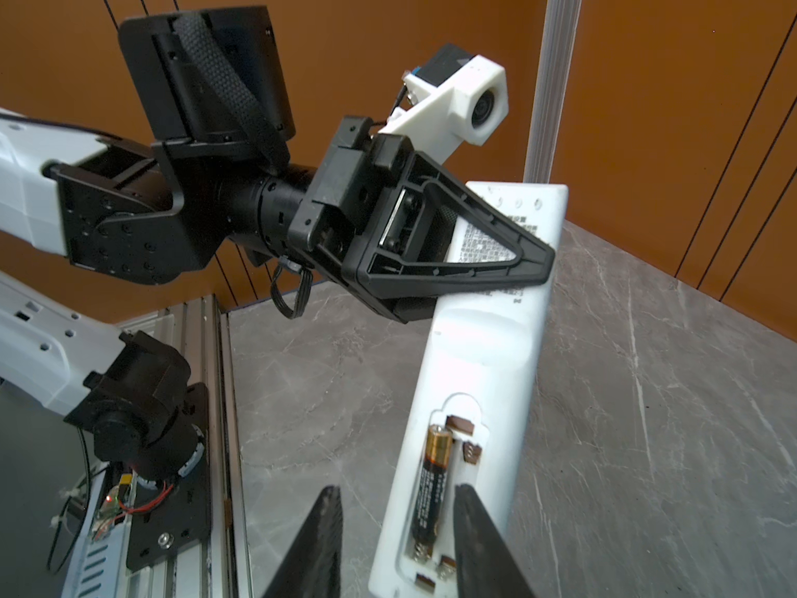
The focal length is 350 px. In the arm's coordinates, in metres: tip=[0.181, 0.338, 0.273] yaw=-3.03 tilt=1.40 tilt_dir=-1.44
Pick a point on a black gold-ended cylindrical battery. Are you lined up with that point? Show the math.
Black gold-ended cylindrical battery: at (431, 491)
Going straight down, the gripper lands at: (413, 587)
Offset right in the image ~ 0.009 m
Offset up in the image ~ 0.024 m
Image right, in the arm's axes = (cos(yaw), sin(yaw)) = (cos(-3.03), sin(-3.03)) = (-0.994, -0.111)
Image up, in the arm's axes = (-sin(yaw), cos(yaw)) = (0.111, -0.994)
Move = offset right * image right + offset up * image up = 0.009 * (-0.994, -0.111) + 0.024 * (0.111, -0.994) = (-0.006, -0.025) m
Target = tip + move = (0.181, 0.338) + (-0.006, -0.025) = (0.175, 0.313) m
Length of the move = sqrt((-0.006)**2 + (-0.025)**2) = 0.026 m
Lined up (within 0.02 m)? 0.026 >= 0.02, so no
